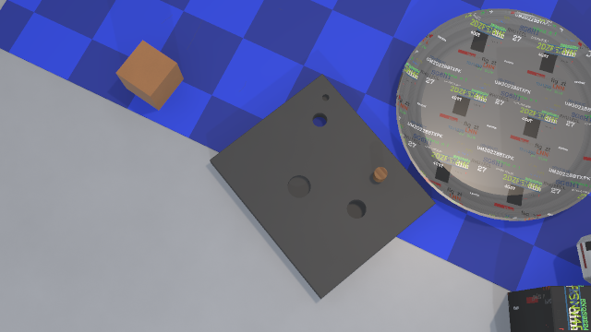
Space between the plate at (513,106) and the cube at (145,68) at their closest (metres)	0.18 m
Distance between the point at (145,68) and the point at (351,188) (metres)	0.19 m
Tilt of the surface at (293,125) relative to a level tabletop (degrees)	0 deg
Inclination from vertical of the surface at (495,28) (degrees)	64 deg
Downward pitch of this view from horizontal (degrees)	76 deg
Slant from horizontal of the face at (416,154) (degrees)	32 deg
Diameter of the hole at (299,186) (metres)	0.02 m
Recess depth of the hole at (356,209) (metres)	0.01 m
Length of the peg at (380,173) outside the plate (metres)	0.01 m
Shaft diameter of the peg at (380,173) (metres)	0.01 m
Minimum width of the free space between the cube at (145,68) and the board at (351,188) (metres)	0.06 m
